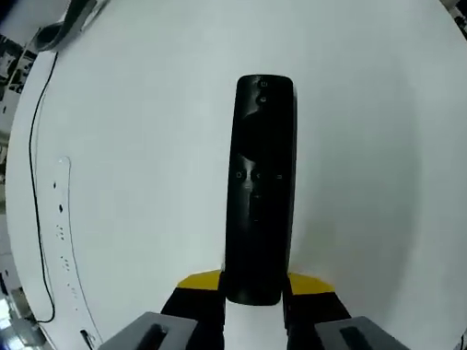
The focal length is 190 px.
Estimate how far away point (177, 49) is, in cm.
13.7
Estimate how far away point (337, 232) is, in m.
0.119
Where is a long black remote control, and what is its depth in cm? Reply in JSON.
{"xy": [262, 169], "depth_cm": 10.5}
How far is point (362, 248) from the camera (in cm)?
11.6
